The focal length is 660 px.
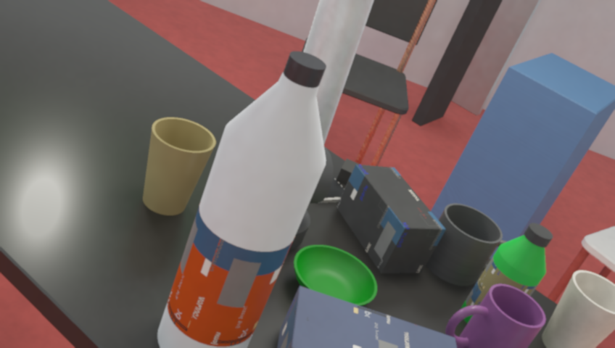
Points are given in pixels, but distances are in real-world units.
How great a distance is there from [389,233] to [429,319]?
0.382ft

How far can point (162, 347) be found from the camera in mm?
628

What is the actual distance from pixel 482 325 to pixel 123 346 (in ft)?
1.281

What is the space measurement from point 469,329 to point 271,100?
409 mm

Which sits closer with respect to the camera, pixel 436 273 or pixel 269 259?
pixel 269 259

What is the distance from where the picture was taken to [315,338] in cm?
62.4

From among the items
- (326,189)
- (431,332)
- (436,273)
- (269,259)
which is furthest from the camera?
(436,273)

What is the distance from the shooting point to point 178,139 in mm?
819

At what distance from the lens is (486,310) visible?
2.431 feet

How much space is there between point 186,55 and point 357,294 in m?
0.636

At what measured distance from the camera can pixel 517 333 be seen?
0.726 meters

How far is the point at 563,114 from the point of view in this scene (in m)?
1.985

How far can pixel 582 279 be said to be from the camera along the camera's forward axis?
33.58 inches

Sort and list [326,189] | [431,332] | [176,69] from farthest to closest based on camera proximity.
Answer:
[176,69] → [326,189] → [431,332]

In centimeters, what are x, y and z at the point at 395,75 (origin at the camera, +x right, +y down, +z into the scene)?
(35.7, -39.8, 268.8)

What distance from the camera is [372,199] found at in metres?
0.887

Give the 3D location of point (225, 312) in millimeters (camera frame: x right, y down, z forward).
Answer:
(-72, 121, 582)

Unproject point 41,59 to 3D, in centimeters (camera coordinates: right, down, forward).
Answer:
(-41.0, -17.6, 102.5)

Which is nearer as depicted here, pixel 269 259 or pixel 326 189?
pixel 269 259

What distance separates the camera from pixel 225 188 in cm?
53.2

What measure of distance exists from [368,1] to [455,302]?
1.332 feet

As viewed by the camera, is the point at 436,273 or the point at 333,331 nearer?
the point at 333,331

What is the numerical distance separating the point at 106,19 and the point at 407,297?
78.4 cm
